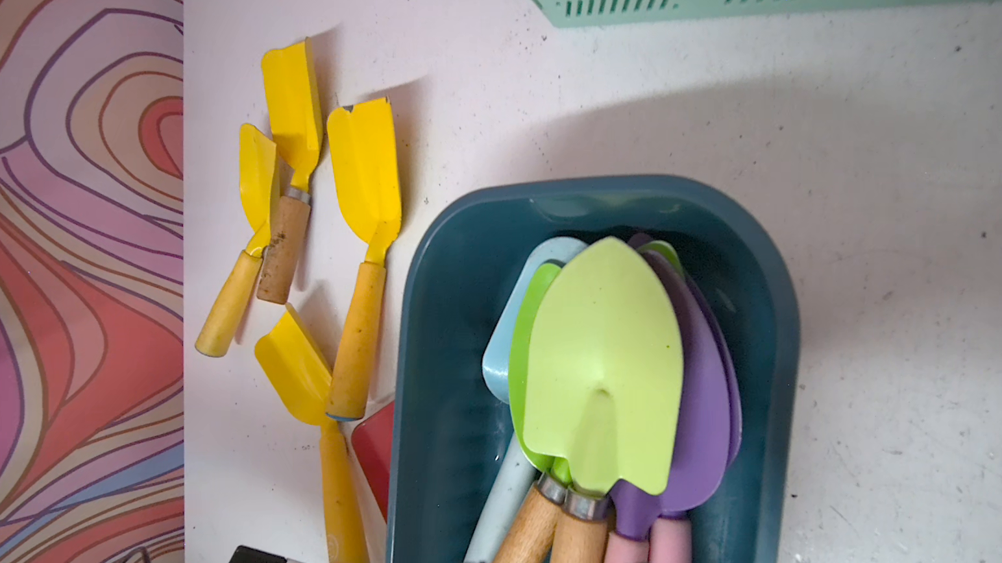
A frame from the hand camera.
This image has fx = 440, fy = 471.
If this photo were printed on thin paper and held up to a light, would the lime-green blade at <607, 344> look to the right or left of the yellow shovel at <287, 352> when seen from the front?
right
Suppose the left side of the image were blacked out. Would the yellow shovel at <287, 352> be hidden?
yes
Suppose we store range-from-camera for the lime-green blade at <607, 344> and the yellow shovel at <287, 352>. Which gets the maximum of the two ranges, the yellow shovel at <287, 352> or the lime-green blade at <607, 344>?
the yellow shovel
Would the lens need a shorter focus distance for the lime-green blade at <607, 344> than for the yellow shovel at <287, 352>?
yes
